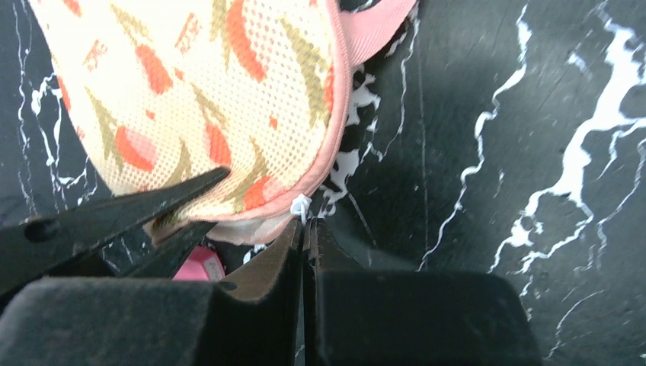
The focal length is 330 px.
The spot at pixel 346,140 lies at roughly 16.6 centimetres from the camera.
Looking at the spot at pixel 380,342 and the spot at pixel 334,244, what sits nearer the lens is the spot at pixel 380,342.
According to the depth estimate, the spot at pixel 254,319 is 4.8 centimetres from the camera.
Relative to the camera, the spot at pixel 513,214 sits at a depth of 14.5 centimetres.
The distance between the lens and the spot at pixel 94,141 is 17.2 centimetres.
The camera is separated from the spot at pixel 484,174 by 14.5 centimetres.
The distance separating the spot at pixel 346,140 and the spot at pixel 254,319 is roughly 12.8 centimetres.
